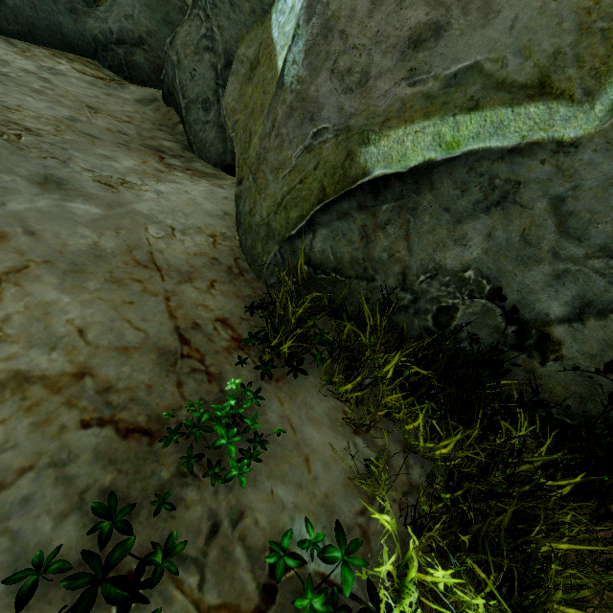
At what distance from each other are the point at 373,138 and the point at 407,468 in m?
2.00

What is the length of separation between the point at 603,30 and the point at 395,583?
2.66 m

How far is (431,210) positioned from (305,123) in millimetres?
1117

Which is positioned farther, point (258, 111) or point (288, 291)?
point (258, 111)

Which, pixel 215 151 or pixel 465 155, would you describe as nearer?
pixel 465 155

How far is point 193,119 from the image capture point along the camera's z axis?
4.39 meters

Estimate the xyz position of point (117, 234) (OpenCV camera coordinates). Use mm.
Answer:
(-1404, -537, 2275)

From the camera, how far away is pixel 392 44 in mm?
1923

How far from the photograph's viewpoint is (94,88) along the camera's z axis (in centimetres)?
497

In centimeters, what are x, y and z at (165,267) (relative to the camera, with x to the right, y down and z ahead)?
(-102, -28, 220)

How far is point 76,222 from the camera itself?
7.25 feet

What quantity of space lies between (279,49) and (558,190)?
2.31 metres

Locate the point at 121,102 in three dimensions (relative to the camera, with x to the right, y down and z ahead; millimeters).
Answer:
(-2995, -3289, 4953)

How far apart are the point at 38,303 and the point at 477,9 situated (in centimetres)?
295

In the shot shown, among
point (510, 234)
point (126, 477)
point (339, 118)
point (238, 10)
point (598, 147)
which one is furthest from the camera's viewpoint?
point (238, 10)

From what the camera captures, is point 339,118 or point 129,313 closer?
point 129,313

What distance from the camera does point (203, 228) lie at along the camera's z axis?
268 cm

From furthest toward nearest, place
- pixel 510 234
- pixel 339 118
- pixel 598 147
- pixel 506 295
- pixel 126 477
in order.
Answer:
1. pixel 339 118
2. pixel 506 295
3. pixel 510 234
4. pixel 598 147
5. pixel 126 477

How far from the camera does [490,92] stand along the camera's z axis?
171 centimetres

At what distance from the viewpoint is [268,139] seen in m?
2.46

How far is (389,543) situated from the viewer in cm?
138

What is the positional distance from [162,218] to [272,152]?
3.51 ft

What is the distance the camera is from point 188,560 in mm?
1174
